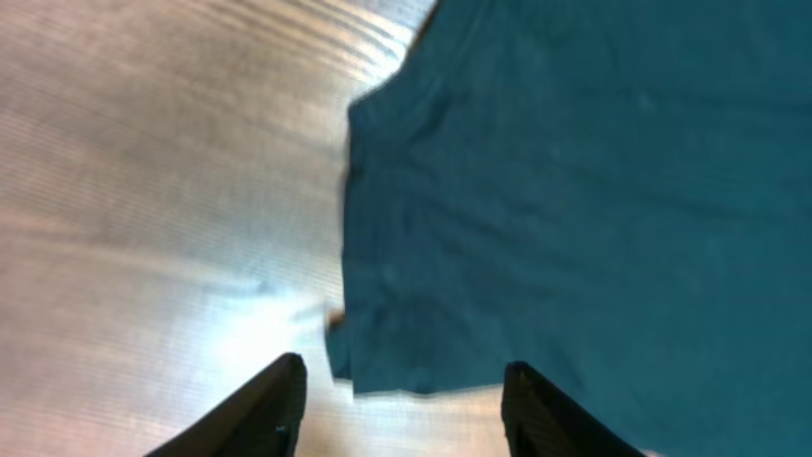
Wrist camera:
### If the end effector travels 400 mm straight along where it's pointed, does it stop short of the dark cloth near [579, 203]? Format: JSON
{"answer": false}

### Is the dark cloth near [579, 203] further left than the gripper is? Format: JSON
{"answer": false}

